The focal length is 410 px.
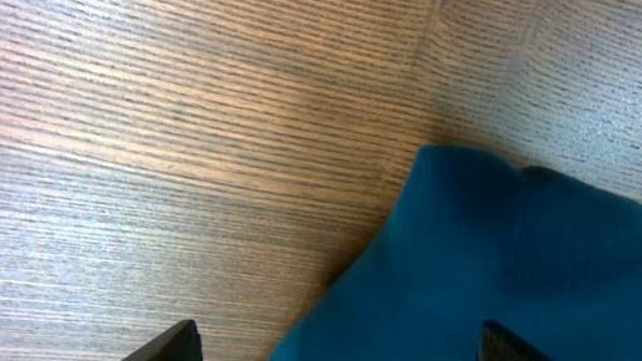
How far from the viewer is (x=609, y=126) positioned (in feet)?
0.511

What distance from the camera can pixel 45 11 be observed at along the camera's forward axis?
0.424 ft

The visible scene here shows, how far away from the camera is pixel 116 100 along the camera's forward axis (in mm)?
140

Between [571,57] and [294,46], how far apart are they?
10.1 centimetres

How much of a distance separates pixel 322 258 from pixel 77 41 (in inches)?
4.52

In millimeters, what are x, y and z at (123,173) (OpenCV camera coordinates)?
(-71, -2, 150)

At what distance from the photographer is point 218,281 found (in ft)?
0.559

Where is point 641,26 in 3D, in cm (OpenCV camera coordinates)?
(11.7, -5.6, 14.2)

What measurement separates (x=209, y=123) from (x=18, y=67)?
6.1cm

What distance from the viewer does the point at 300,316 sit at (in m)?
0.180

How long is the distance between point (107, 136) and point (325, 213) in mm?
83

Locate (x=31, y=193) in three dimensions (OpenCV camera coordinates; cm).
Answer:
(-10.4, 0.5, 15.0)

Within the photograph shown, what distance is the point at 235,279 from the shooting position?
170mm

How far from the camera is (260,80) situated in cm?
14.1

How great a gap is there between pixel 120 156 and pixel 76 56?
0.034m

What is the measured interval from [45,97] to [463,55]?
142mm

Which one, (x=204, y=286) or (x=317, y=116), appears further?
(x=204, y=286)

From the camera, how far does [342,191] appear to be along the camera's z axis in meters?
0.158

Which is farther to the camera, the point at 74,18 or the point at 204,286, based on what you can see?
the point at 204,286

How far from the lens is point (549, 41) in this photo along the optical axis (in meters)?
0.142

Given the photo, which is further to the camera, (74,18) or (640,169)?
(640,169)
